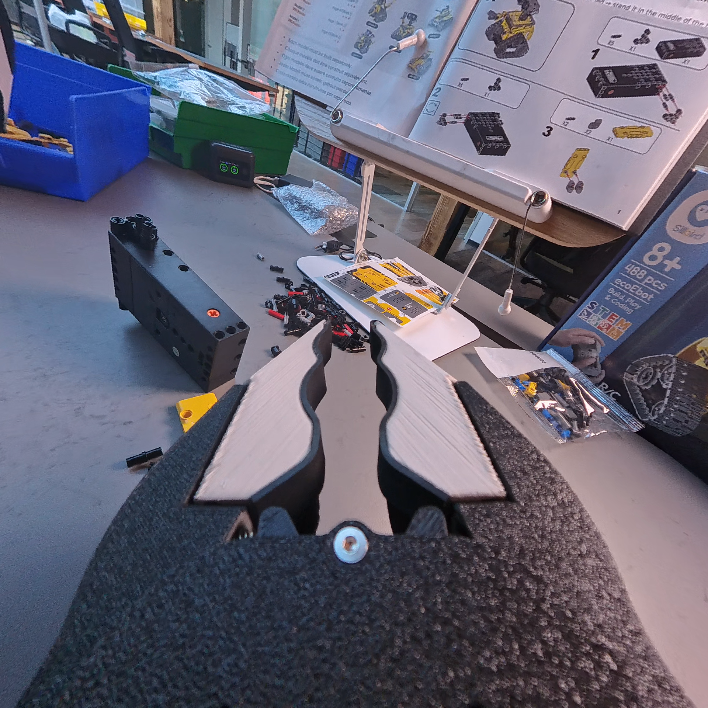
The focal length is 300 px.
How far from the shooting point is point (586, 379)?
34.5 centimetres

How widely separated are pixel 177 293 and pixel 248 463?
0.487 feet

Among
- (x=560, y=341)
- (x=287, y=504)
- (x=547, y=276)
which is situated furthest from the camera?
(x=547, y=276)

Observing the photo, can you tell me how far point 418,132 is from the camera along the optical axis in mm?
256

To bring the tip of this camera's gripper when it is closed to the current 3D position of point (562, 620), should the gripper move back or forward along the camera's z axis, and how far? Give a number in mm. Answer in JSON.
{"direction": "back", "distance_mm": 109}

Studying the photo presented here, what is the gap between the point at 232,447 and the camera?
74mm

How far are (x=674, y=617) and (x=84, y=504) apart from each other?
340mm

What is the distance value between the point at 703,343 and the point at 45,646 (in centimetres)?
48.3

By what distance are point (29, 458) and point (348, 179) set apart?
5.16 metres

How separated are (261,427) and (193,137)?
64.4cm

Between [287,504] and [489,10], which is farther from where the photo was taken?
[489,10]

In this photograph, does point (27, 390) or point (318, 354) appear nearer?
point (318, 354)

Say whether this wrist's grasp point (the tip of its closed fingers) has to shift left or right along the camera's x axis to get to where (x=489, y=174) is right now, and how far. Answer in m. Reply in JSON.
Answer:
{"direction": "right", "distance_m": 0.105}

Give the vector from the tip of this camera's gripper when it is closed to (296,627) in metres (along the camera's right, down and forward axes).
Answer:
(-0.008, 0.054, -0.110)

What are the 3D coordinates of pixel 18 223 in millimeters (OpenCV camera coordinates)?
(-323, -126, 286)

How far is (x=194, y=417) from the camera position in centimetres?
18.2

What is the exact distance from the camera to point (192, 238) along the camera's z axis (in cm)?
36.4

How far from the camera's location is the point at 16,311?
0.21 meters

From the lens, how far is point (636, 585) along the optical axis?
191 mm

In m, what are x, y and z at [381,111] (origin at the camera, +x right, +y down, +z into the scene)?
(0.025, -0.221, 0.270)

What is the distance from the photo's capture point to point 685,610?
189 millimetres

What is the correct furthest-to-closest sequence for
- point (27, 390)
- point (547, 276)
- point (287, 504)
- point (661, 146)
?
point (547, 276)
point (661, 146)
point (27, 390)
point (287, 504)

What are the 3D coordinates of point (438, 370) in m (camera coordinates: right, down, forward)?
(0.029, 0.005, 0.102)

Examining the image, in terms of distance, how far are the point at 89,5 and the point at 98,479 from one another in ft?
19.12

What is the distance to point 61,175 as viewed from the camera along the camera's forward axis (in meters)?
0.32

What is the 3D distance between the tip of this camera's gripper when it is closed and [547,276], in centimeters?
226.1

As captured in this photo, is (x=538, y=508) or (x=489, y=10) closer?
(x=538, y=508)
